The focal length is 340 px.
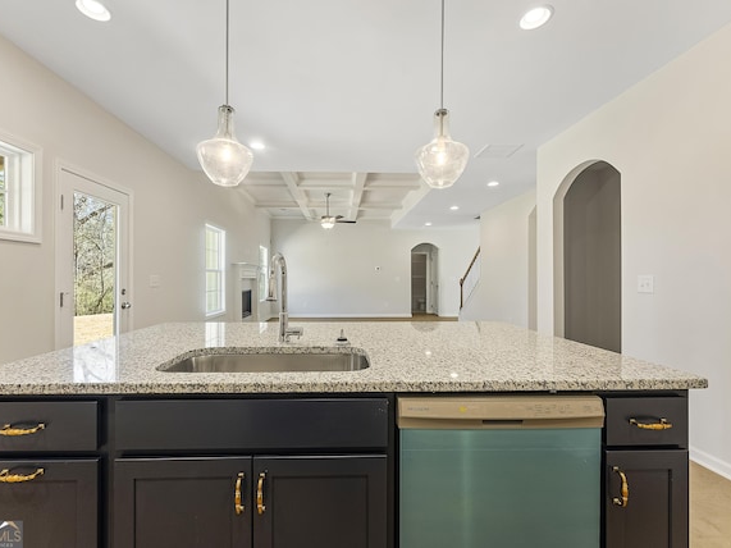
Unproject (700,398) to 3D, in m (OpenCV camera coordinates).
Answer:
(2.01, 0.75, 2.12)

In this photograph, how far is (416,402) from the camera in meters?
0.97

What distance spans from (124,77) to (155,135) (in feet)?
3.49

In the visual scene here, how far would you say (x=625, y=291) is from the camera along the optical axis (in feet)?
8.81

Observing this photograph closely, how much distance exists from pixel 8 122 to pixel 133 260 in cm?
150

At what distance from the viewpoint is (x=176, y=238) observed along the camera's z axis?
4026 millimetres

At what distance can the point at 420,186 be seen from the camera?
5665mm

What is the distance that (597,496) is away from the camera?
3.30 feet

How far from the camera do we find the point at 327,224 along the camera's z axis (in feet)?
21.8

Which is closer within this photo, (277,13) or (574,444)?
(574,444)

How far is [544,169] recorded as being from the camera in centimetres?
370

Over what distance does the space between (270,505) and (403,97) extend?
2.71 m

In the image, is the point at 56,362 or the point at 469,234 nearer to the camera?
the point at 56,362

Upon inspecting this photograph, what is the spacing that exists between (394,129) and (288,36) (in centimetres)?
147

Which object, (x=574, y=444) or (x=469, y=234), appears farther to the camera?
(x=469, y=234)

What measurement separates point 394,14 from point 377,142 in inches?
68.1

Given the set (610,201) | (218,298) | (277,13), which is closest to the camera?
(277,13)

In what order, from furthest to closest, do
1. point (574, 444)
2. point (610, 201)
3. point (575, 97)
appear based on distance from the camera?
point (610, 201) → point (575, 97) → point (574, 444)

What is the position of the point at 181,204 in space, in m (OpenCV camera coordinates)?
(-2.35, -0.89, 4.17)

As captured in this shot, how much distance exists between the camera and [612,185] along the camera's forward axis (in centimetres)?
407

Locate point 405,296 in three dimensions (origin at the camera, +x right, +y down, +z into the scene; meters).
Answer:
(1.10, 0.63, 9.59)

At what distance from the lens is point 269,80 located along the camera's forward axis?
7.82ft

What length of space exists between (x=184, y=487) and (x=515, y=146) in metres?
3.97
